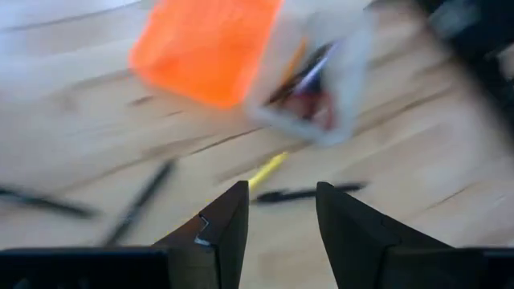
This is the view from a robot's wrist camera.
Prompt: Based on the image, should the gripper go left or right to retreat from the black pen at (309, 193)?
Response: left

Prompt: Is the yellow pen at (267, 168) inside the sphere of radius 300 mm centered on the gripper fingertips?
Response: Yes.

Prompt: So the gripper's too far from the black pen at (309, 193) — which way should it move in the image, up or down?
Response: down

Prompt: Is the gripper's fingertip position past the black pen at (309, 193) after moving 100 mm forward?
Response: No.

